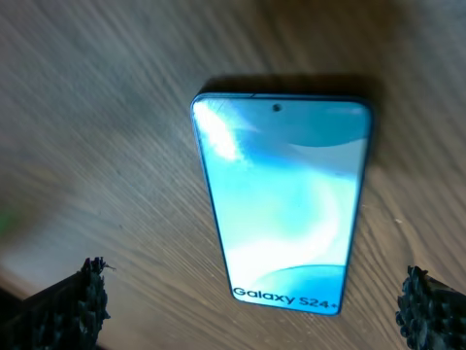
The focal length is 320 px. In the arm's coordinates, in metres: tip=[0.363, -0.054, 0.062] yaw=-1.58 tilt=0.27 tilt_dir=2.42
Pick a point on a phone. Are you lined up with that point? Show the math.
Phone: at (282, 142)
Going straight down, the gripper lands at: (279, 166)
Gap right in the picture: about 0.001 m
Gap up in the picture: about 0.013 m
Picture right, in the arm's axes = (cos(yaw), sin(yaw)) = (cos(-1.58), sin(-1.58)) = (-0.009, -1.000)
Picture up, in the arm's axes = (-sin(yaw), cos(yaw)) = (1.000, -0.009)
Move = gap right * picture right + gap up * picture up = 0.001 * (-0.009, -1.000) + 0.013 * (1.000, -0.009) = (0.013, -0.001) m
Target = tip + move = (0.363, -0.054) + (0.013, -0.001) = (0.376, -0.055) m
Length of the move = sqrt(0.013^2 + (-0.001)^2) = 0.013 m
Lined up (within 0.02 m)? 0.013 < 0.02, so yes
